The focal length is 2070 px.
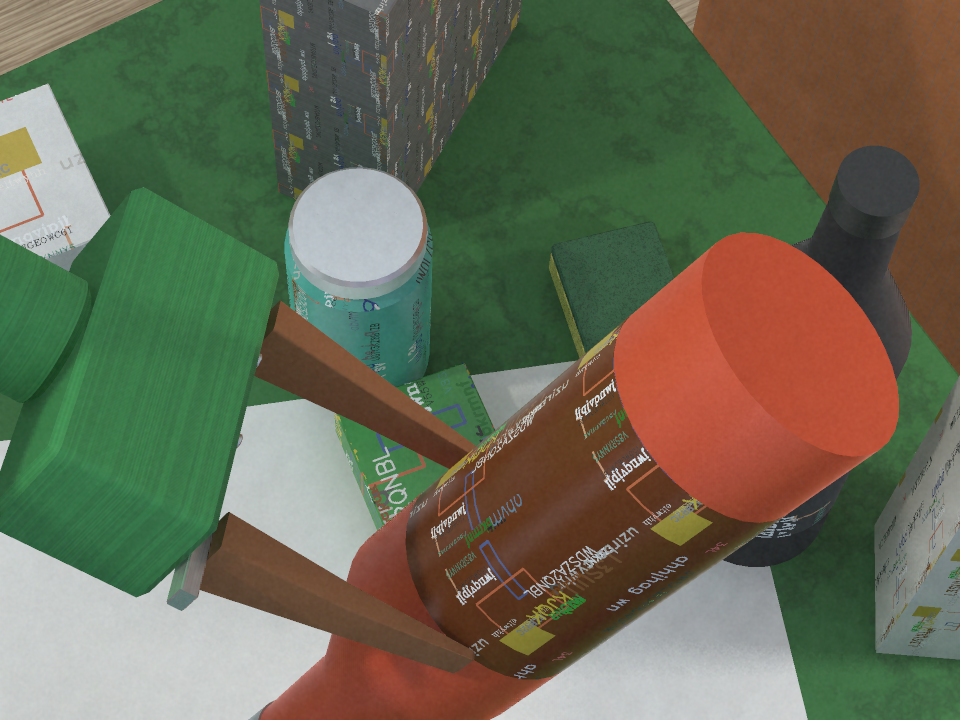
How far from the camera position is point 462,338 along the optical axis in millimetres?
1055

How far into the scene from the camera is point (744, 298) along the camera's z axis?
593 millimetres

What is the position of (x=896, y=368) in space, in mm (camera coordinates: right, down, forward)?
(170, 3, 843)

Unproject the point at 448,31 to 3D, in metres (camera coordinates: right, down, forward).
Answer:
(-0.015, -0.160, 1.008)

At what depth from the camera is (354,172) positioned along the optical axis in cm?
93.9

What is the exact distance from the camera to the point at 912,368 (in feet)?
3.47

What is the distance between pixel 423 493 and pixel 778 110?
0.87 meters

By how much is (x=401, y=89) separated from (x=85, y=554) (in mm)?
411

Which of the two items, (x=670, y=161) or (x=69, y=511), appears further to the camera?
(x=670, y=161)

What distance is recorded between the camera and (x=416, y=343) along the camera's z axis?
99.0cm

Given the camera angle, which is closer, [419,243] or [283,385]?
[283,385]

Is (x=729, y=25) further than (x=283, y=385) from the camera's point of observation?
Yes

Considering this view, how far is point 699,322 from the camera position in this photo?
0.58m

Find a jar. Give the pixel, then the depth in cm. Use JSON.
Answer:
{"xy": [364, 268], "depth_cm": 91.7}

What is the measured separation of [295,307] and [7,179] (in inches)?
6.49

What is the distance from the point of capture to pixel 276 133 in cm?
103.4

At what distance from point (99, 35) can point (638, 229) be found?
0.32m

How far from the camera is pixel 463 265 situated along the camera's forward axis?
1.07m
